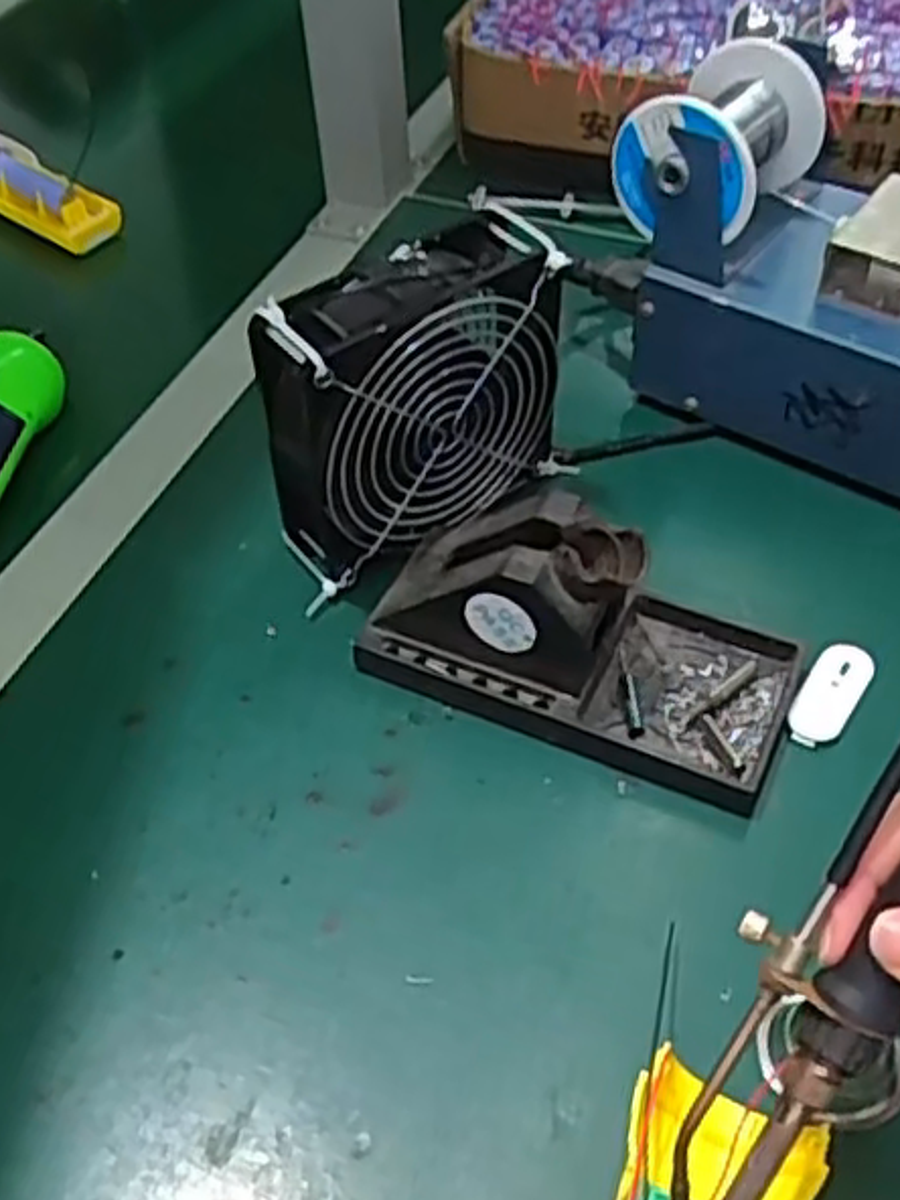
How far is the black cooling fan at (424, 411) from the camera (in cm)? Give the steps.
Opposite edges: (497, 211), (310, 611)
Real size ≈ 18.1 cm
Apparent size = √((497 - 310)² + (611 - 211)²) = 442 px
Focal length ≈ 1160 px
Distance = focal length · real size / apparent size = 1160 · 18.1 / 442 = 47.5 cm
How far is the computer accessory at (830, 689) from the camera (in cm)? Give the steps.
Opposite edges: (857, 645), (801, 745)
Real size ≈ 4.4 cm
Apparent size = √((857 - 801)² + (745 - 645)²) = 115 px
Distance = focal length · real size / apparent size = 1160 · 4.4 / 115 = 44.4 cm
